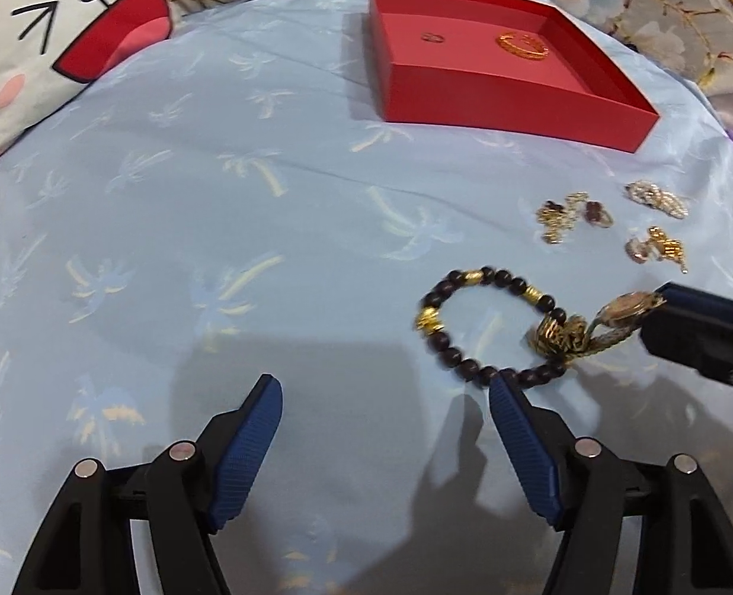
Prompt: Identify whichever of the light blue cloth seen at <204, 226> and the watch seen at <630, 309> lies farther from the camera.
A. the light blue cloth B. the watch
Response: A

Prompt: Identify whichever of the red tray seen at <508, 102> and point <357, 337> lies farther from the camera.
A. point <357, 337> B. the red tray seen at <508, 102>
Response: B

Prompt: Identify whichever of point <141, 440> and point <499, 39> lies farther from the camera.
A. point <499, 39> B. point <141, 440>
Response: A

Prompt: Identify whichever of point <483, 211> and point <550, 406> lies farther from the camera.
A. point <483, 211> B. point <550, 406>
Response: A

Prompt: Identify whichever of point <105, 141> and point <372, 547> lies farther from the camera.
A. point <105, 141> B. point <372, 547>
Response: A

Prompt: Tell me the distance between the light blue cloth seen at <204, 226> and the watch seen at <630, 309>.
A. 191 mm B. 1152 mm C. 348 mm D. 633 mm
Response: A

